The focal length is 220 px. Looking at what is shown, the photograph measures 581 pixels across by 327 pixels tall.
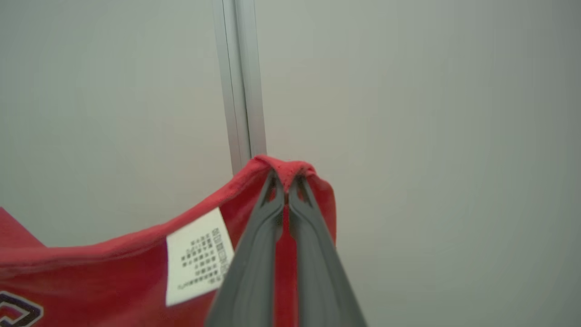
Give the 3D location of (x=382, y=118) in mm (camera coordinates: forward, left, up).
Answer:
(368, -156, 69)

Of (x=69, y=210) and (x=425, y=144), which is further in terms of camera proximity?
(x=69, y=210)

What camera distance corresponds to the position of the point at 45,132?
0.453m

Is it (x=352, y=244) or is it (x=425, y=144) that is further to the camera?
(x=352, y=244)

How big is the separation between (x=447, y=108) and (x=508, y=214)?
0.720 feet

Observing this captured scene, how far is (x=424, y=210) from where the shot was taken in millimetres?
389

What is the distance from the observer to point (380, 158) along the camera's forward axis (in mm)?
381

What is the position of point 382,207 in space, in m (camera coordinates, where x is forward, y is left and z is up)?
(0.397, -0.168, -0.084)

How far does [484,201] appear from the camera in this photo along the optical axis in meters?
0.372

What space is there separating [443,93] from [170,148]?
19.26 inches

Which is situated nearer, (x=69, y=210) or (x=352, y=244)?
(x=352, y=244)

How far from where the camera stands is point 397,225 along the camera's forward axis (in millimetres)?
400

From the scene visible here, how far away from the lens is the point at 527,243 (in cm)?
37.5

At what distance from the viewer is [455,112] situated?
1.152 feet

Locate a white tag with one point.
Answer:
(197, 257)

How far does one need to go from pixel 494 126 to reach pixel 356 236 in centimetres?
29.4

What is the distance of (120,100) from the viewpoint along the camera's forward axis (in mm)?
420

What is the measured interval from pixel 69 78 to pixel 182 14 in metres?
0.275
